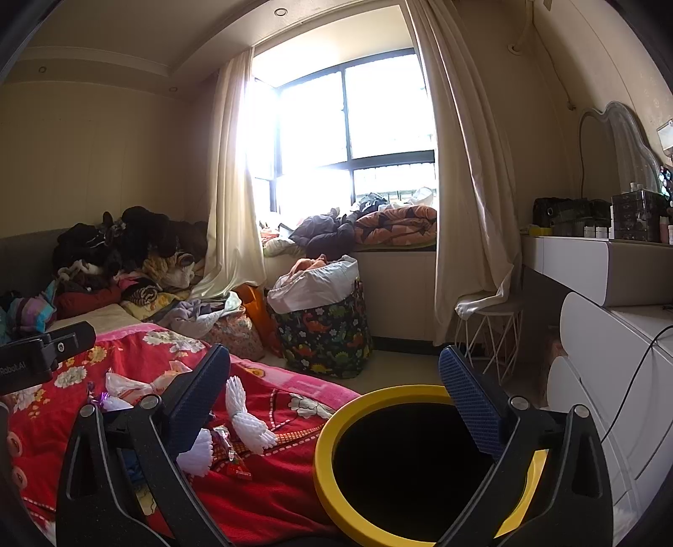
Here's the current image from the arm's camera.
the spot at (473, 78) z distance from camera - 0.9 meters
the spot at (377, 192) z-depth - 2.2 meters
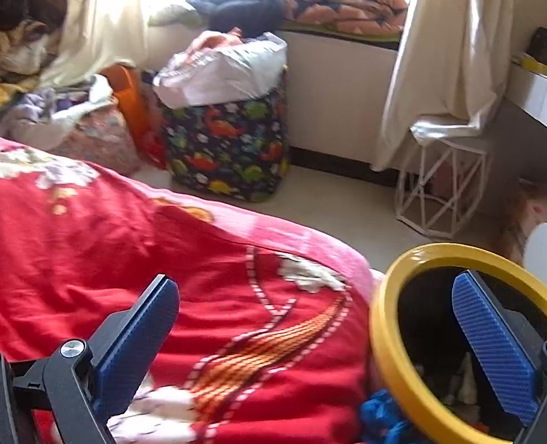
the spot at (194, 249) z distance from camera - 0.3 meters
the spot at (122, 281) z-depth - 0.3 meters
